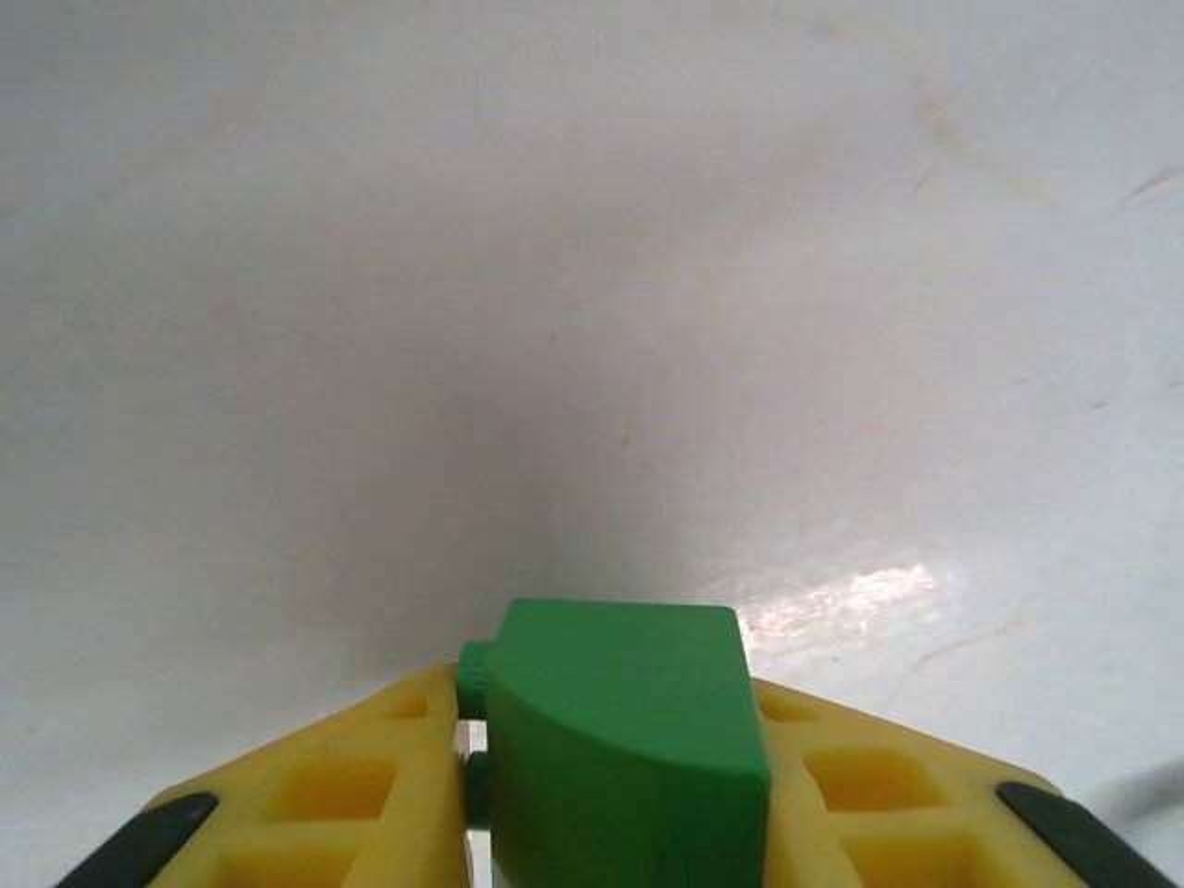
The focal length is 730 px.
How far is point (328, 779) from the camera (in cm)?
7.1
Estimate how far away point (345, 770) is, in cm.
7.1
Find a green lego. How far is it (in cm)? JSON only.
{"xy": [631, 776], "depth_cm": 6.8}
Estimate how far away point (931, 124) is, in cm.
11.9
